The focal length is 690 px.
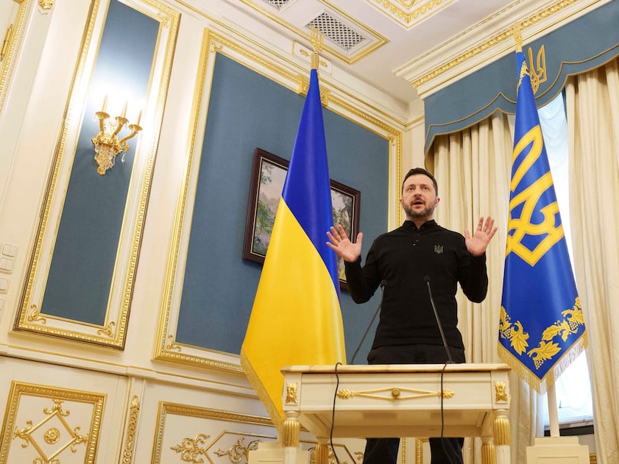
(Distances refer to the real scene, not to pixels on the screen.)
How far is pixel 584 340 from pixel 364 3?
2653 mm

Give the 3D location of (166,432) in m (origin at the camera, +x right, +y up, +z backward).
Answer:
(-0.70, -1.00, -3.62)

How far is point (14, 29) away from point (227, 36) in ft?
4.29

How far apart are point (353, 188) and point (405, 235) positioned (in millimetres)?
2000

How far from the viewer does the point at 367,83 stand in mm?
5367

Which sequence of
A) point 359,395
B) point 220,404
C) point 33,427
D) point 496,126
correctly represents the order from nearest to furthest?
1. point 359,395
2. point 33,427
3. point 220,404
4. point 496,126

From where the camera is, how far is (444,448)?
2693mm

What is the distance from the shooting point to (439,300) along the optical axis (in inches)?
109

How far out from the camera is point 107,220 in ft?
12.3

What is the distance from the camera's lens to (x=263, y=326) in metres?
3.51

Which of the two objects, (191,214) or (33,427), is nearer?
(33,427)

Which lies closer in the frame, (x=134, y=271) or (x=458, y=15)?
(x=134, y=271)

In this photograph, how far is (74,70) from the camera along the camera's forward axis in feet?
12.6

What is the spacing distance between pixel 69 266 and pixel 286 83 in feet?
6.58

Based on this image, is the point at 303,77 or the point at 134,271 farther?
the point at 303,77

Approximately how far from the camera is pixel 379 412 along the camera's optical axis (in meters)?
2.20

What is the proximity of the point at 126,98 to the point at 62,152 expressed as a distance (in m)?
0.53

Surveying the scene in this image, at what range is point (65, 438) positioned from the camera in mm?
3322

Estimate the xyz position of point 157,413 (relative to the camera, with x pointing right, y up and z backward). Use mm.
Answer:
(-741, -910, -3626)

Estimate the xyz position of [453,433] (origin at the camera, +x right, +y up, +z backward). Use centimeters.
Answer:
(53, -74, -250)

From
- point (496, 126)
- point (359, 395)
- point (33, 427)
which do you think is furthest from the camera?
point (496, 126)

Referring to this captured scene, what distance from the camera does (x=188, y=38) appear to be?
443 centimetres

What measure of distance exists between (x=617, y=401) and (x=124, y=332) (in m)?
2.47
